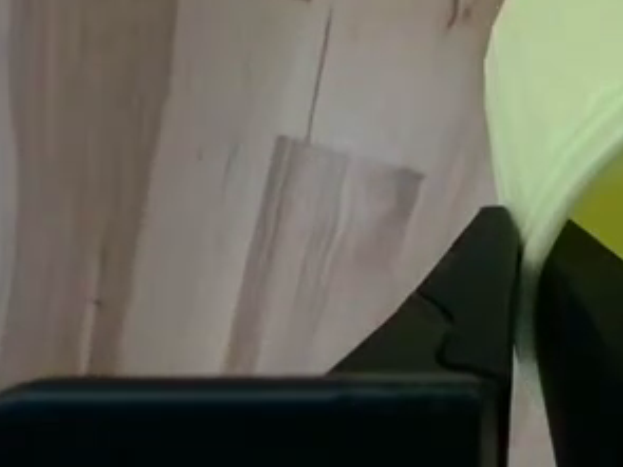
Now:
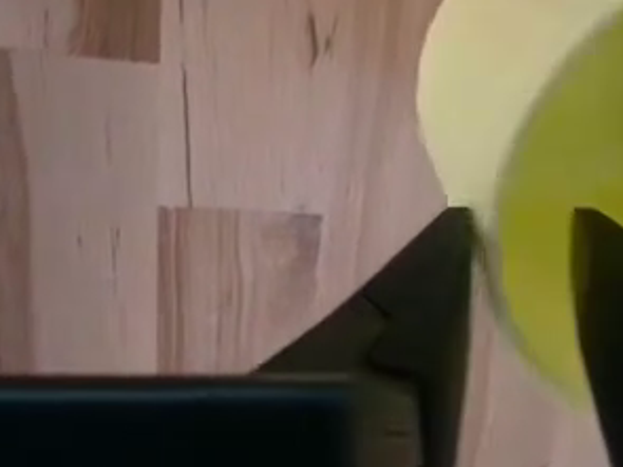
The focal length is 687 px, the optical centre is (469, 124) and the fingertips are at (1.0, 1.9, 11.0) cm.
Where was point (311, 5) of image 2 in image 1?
out of view
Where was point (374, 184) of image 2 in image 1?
[479, 155]
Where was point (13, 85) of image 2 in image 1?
out of view
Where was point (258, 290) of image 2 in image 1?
[349, 234]
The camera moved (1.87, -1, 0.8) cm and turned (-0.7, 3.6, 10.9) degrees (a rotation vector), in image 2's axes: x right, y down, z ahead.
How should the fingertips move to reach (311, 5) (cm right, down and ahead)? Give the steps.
Same point in image 1: out of view, so can't triangulate
Estimated depth ≈ 17.5 cm
Right of the camera = (x − centre x) × depth ÷ focal length = (311 − 469) × 17.5 ÷ 687 = -4.0 cm
Down from the camera = (y − centre y) × depth ÷ focal length = (5 − 124) × 17.5 ÷ 687 = -3.0 cm
From the fingertips = (right, down, depth) − fingertips = (-4.0, -3.0, 17.5) − (1.0, 1.9, 11.0) = (-5.0, -4.9, 6.5) cm
Would closing now pinch that exact spot? no
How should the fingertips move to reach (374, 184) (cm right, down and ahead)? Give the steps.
Same point in image 1: (479, 155)
Lens distortion: small
With the camera's turn undone = (479, 155) rotated by (0.7, -3.6, -10.9) degrees = (441, 148)
Shift in x = 441 − 374 = 67 px
Pixels from centre = 441 − 469 = -28 px
Depth = (focal length × move right − pixels from centre × move ahead) ÷ shift = (687 × 1.87 − (-28) × 0.8) ÷ 67 = (1284.69 − (-22.4)) ÷ 67 = 1307.09 ÷ 67 = 19.5 cm
Right of the camera = (x − centre x) × depth ÷ focal length = (374 − 469) × 19.5 ÷ 687 = -2.7 cm
Down from the camera = (y − centre y) × depth ÷ focal length = (184 − 124) × 19.5 ÷ 687 = 1.7 cm
From the fingertips = (right, down, depth) − fingertips = (-2.7, 1.7, 19.5) − (1.0, 1.9, 11.0) = (-3.7, -0.2, 8.5) cm
Would closing now pinch that exact spot? no
